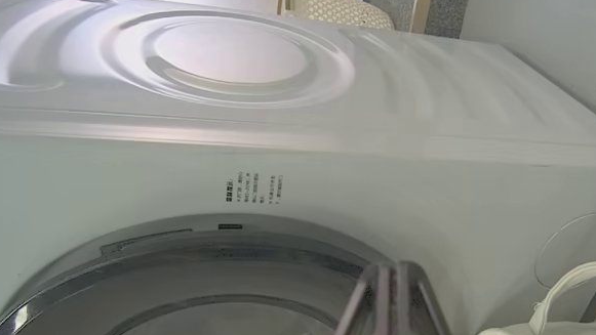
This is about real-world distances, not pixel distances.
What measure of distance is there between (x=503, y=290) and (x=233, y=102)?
33.2 cm

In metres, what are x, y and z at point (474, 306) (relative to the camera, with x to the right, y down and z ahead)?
(0.185, 0.149, 0.508)

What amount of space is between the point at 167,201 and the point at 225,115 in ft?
0.302

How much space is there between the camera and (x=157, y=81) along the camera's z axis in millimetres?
520

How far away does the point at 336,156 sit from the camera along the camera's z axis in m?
0.427

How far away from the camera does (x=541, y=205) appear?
1.500 ft

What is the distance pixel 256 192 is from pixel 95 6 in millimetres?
384

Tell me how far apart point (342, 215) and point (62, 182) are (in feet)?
0.710

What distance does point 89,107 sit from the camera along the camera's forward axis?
448 mm

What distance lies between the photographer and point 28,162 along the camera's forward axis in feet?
1.300

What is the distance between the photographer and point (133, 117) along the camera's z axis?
44.3 cm

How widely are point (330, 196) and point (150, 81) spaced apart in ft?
0.686

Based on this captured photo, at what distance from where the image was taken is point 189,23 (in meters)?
0.674

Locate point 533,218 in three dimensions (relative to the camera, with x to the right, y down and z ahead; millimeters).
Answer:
(228, 49, 463)

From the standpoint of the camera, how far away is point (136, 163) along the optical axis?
41.1 centimetres

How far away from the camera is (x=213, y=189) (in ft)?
1.392

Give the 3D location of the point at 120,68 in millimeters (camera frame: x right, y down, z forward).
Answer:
(-168, -95, 533)
